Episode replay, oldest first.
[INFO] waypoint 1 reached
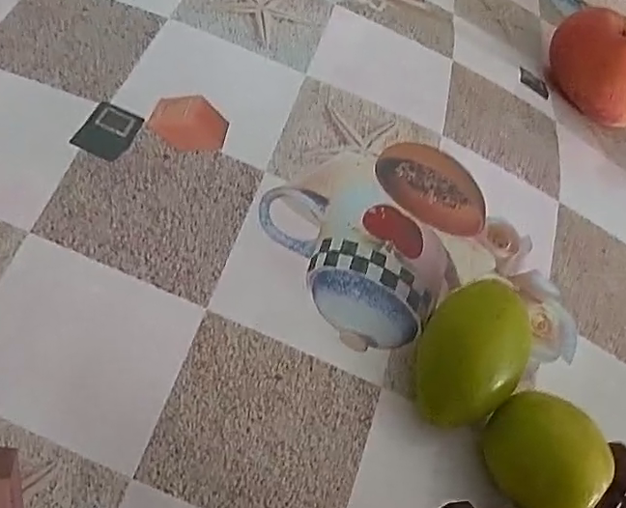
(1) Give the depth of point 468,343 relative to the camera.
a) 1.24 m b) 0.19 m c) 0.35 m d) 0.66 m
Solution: b
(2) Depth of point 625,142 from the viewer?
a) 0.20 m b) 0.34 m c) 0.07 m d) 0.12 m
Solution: b
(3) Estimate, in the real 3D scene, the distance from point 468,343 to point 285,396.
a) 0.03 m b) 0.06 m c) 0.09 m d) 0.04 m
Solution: b
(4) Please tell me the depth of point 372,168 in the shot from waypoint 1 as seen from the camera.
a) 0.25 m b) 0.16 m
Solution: a
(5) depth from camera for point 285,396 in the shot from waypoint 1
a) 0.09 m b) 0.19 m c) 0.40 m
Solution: b
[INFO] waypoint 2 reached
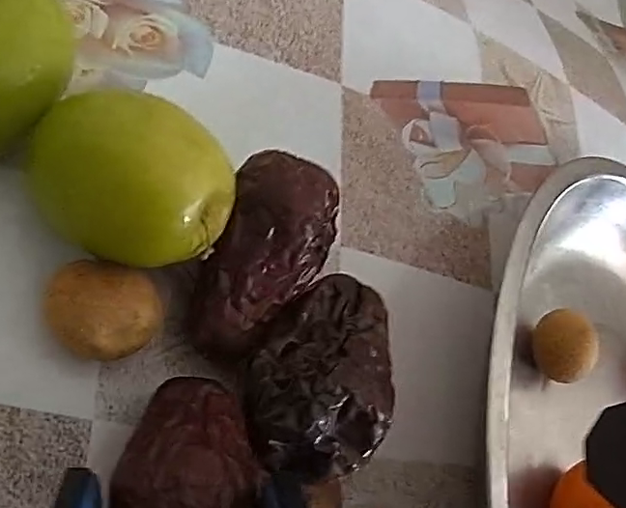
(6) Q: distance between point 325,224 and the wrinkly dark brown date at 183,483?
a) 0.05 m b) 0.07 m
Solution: b
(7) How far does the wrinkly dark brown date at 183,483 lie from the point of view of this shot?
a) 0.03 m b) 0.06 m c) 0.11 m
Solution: c
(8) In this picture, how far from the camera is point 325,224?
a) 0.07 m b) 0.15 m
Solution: b
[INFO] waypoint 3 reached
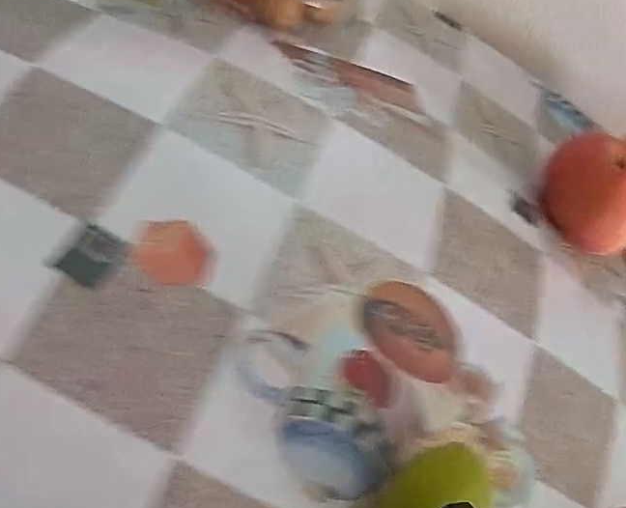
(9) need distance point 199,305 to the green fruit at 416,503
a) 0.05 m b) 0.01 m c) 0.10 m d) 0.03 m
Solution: c
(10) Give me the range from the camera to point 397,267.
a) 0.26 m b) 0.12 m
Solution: a
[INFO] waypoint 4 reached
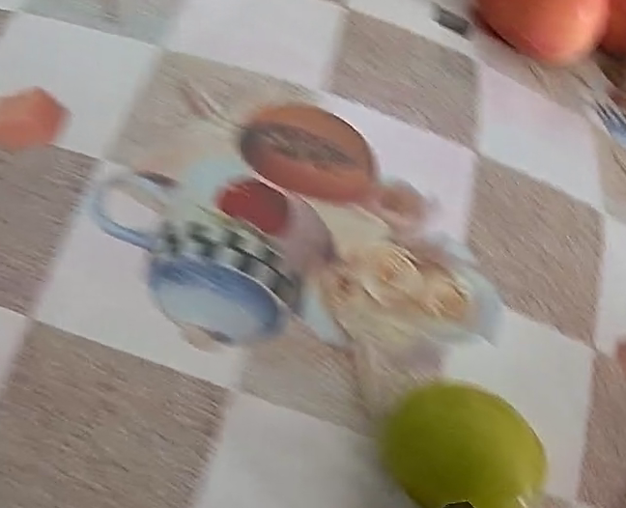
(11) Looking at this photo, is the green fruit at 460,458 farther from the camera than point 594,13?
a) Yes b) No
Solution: b
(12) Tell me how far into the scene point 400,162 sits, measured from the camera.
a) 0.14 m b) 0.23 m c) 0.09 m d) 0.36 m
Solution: b
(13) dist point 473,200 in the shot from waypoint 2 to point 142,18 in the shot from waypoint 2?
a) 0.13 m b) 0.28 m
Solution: a
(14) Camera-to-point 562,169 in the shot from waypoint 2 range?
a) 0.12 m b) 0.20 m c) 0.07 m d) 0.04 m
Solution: b
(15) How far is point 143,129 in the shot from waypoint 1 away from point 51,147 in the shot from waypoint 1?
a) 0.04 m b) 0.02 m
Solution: a
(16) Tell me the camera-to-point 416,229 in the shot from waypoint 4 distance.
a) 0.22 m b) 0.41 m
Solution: a
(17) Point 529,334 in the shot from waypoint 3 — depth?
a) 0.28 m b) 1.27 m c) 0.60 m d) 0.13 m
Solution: a
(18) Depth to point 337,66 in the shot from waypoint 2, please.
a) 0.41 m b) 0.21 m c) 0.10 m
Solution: b
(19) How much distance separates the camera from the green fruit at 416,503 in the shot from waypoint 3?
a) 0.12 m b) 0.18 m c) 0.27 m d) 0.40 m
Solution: b
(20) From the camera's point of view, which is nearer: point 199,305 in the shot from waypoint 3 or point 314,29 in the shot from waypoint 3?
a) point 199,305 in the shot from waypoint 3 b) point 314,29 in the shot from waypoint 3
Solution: a
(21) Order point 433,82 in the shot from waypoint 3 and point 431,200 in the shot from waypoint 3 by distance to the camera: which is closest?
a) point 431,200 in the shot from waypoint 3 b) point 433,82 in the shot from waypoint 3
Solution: a
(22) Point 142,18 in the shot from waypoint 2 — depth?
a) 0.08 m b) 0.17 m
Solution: b
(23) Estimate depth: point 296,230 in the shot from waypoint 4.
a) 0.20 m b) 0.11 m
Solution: a
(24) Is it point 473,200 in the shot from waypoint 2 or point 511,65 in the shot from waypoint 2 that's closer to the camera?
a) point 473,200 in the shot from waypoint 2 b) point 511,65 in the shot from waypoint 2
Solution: a
